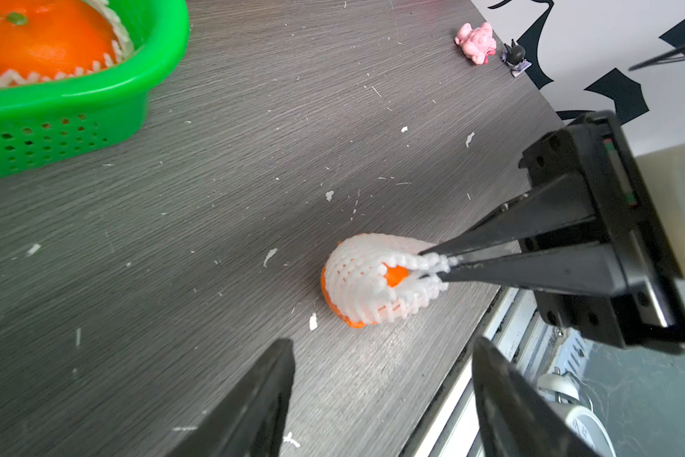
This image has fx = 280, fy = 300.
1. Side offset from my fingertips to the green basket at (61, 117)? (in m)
Should be 0.142 m to the left.
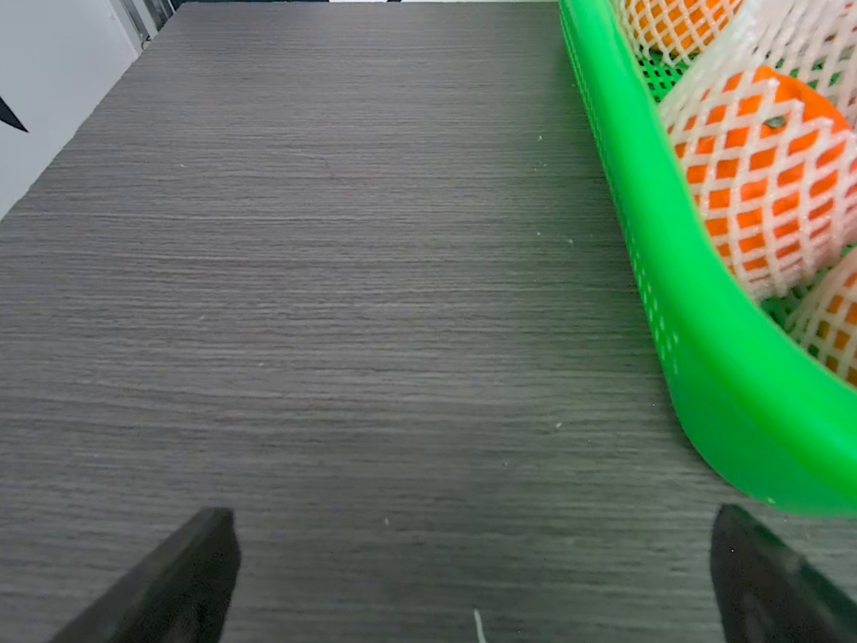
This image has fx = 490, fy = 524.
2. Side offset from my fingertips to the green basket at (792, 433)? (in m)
Should be 0.059 m to the right.
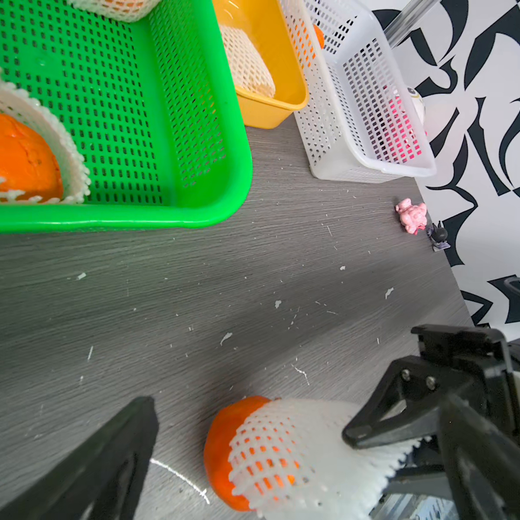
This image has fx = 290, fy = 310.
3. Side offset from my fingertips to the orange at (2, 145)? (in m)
Should be 0.165 m to the left.
